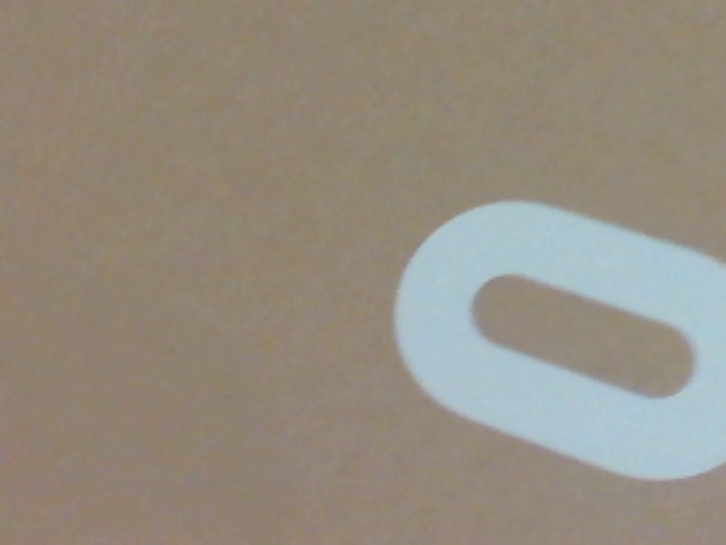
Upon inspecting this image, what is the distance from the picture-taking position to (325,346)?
38.4 cm

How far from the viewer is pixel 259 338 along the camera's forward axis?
39.0cm

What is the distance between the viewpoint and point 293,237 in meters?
0.397

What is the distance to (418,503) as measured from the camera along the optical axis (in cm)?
36.5

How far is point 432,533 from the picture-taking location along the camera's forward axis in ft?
1.186
